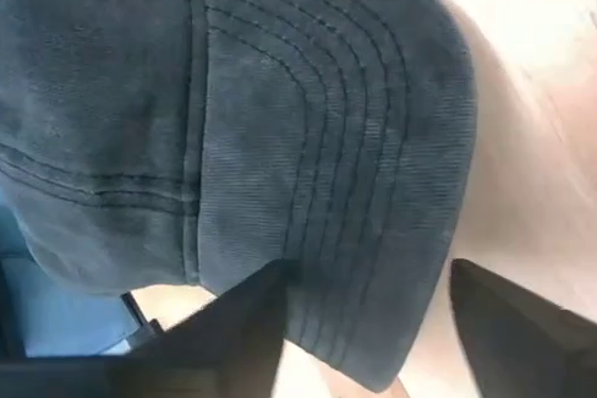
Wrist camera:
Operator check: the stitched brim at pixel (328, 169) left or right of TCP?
Left, that's it.

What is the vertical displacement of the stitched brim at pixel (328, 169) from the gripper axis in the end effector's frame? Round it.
About 1 inch up.

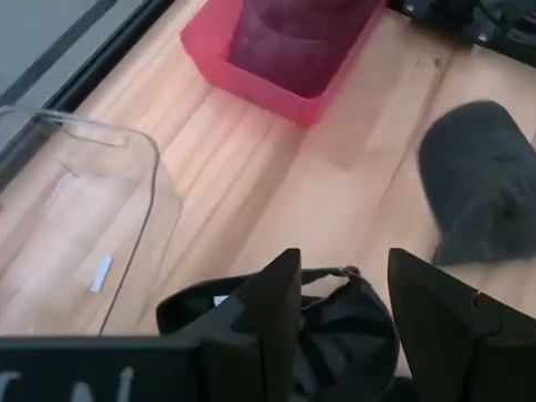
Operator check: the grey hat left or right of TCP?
Right, that's it.

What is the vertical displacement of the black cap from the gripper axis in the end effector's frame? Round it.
About 7 inches down.

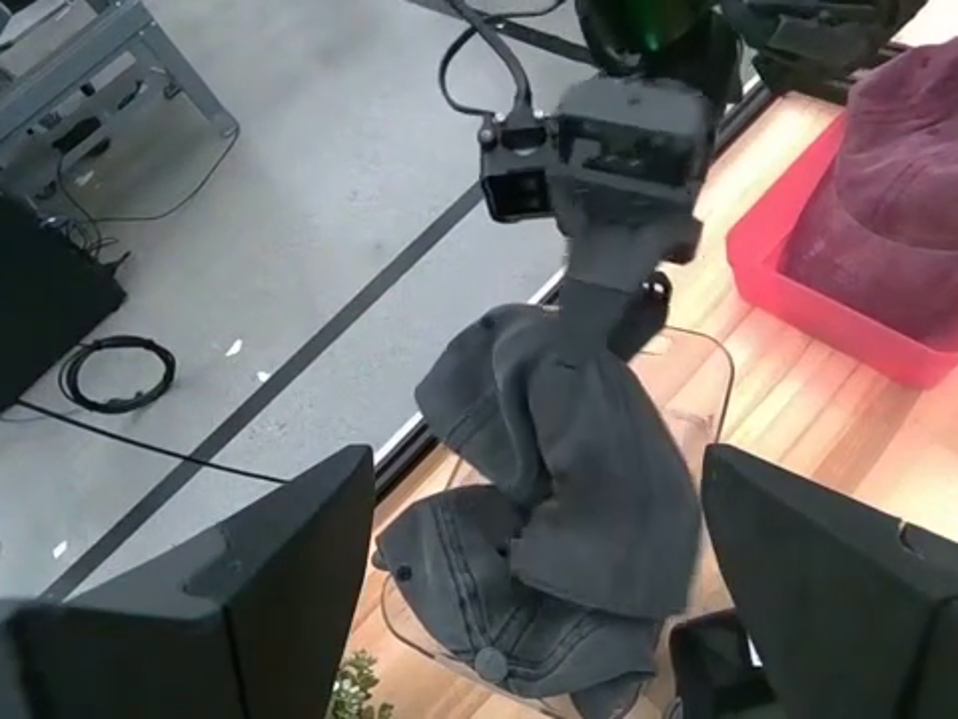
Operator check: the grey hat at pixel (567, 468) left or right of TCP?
Right, that's it.

